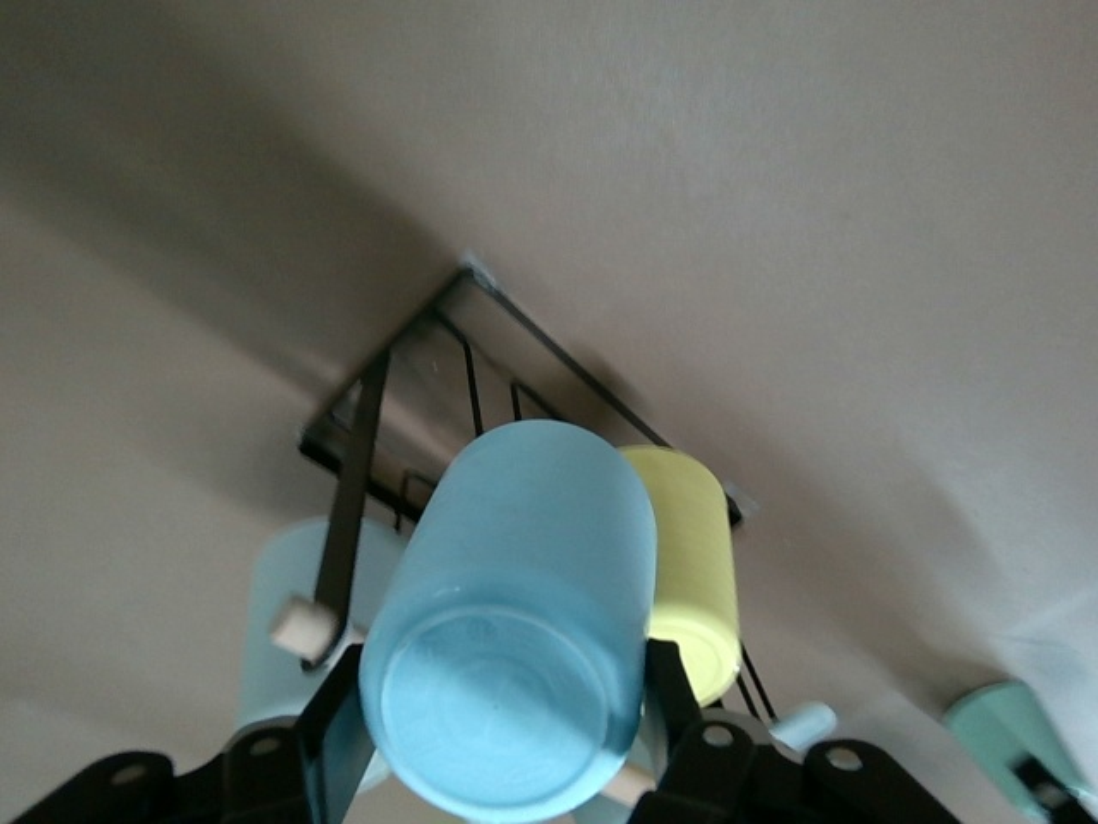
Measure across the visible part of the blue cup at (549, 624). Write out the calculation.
True span ≈ 5.2 cm
Endpoints: (382, 605), (643, 636)
Span in the image = √((643 − 382)² + (636 − 605)²) = 263 px
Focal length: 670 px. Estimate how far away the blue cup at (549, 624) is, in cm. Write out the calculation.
Distance from the camera = focal length × true span / span in the image = 670 × 5.2 / 263 = 13.2 cm
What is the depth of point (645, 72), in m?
0.276
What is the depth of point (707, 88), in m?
0.282
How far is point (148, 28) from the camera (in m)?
0.246
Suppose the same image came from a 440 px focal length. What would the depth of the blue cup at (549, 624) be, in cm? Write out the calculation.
Distance from the camera = focal length × true span / span in the image = 440 × 5.2 / 263 = 8.7 cm
